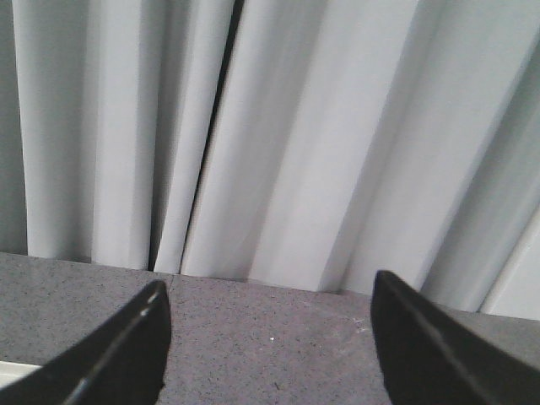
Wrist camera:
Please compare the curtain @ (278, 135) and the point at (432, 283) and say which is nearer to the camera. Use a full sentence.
Of the point at (432, 283) and the curtain @ (278, 135), the one nearer the lens is the curtain @ (278, 135).

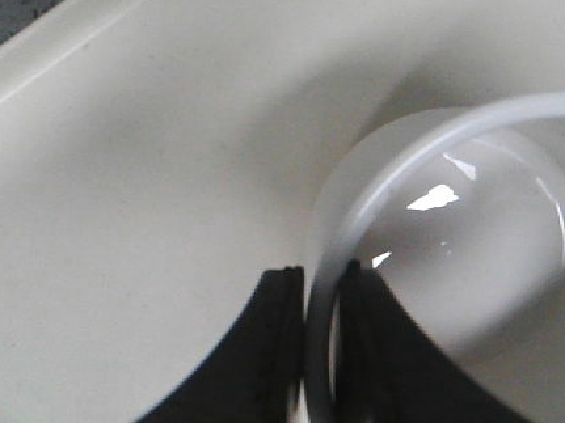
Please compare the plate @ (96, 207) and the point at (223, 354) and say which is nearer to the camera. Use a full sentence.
Of the point at (223, 354) and the plate @ (96, 207), the one nearer the lens is the point at (223, 354).

